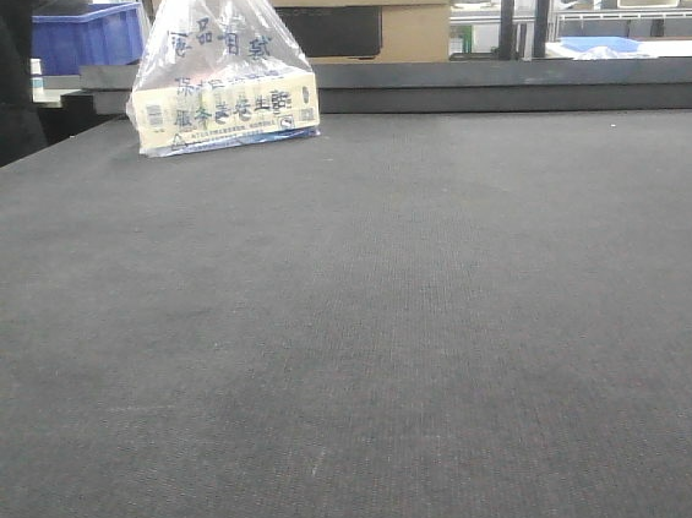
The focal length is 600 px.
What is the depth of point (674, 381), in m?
0.315
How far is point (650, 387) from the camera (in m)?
0.311
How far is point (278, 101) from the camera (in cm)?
81.7
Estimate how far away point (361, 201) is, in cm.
59.7
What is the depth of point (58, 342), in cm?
35.8
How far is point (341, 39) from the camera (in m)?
0.995
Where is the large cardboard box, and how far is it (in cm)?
(414, 11), 97.7 cm
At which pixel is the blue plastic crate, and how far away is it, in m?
(105, 33), 1.779 m
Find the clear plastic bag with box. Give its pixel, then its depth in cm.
(203, 81), 76.7 cm
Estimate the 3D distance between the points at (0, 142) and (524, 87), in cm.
95.2
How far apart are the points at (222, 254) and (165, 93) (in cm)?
37.6
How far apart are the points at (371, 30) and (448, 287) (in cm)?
70.3
